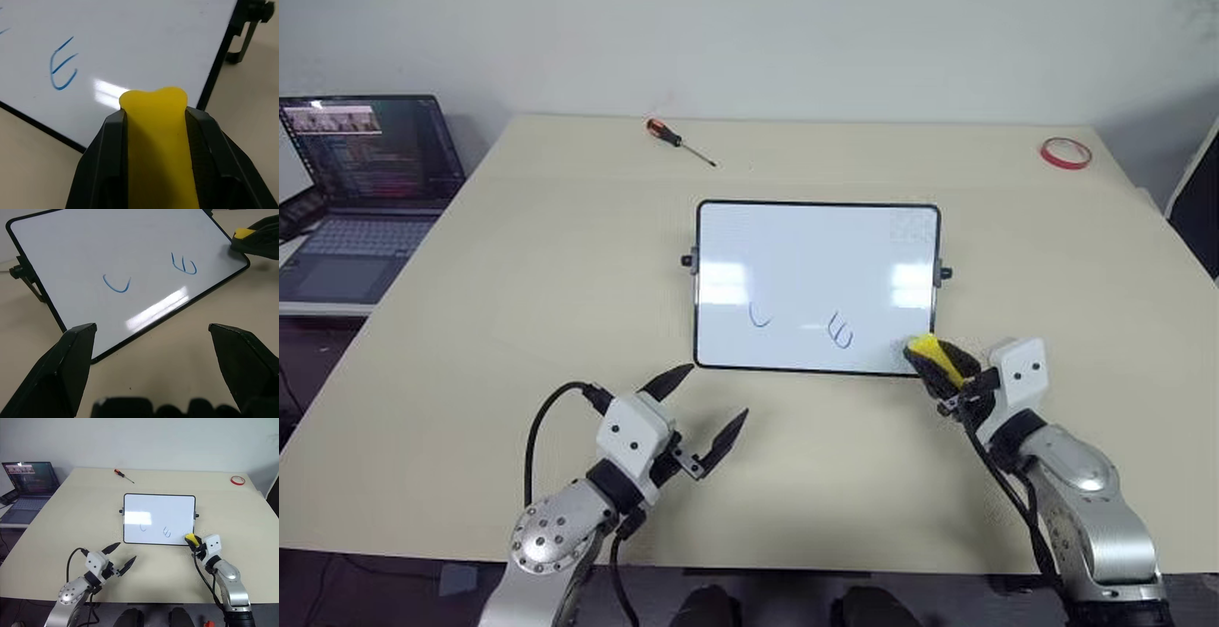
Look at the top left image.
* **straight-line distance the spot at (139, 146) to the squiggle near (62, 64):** 4.3 inches
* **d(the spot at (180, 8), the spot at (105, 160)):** 5.0 inches
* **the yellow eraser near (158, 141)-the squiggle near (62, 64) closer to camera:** the yellow eraser
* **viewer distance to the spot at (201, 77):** 5.3 inches
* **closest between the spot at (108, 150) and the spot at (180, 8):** the spot at (108, 150)
